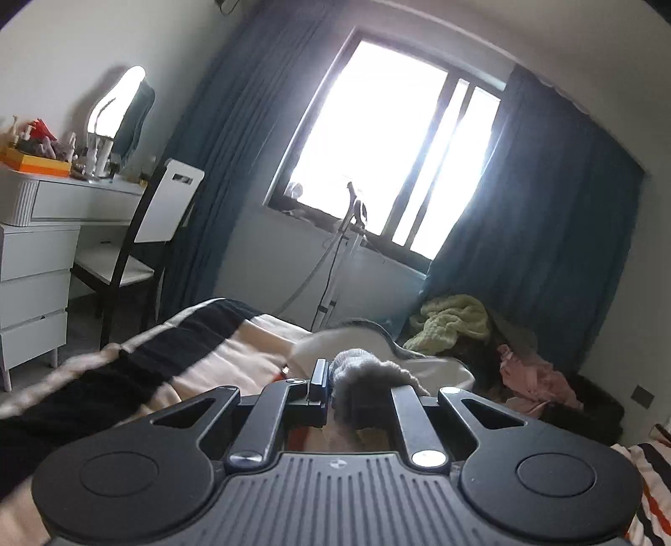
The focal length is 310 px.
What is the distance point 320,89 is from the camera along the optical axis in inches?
70.01

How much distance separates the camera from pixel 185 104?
5.404 feet

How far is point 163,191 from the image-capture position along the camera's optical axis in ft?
3.557

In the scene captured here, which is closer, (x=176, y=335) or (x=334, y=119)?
(x=176, y=335)

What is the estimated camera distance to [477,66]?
1576mm

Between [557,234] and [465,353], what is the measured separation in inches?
41.44

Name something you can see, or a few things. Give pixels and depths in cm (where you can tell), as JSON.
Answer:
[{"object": "ribbed hem", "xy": [368, 368]}, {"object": "white dresser", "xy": [37, 260]}, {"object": "garment", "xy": [347, 339], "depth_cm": 50.7}, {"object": "chair", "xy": [159, 227], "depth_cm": 119.7}, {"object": "bright window", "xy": [386, 147]}]

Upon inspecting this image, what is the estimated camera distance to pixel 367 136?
1.858 metres

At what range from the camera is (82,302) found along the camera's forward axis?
54.32 inches

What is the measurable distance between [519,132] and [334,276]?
148.5 centimetres

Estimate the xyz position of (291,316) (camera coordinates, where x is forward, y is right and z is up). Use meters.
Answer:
(1.845, -0.304, -0.133)

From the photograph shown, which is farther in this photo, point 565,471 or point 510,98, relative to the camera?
point 510,98

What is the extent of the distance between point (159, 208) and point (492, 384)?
5.495 ft

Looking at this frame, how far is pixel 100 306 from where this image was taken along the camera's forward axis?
55.02 inches

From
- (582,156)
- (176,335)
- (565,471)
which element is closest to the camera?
(565,471)

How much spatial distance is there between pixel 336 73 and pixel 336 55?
13.8 cm

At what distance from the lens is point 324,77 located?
5.572 feet

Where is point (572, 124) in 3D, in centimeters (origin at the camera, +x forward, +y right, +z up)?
(148.6, 157.9, 116.7)
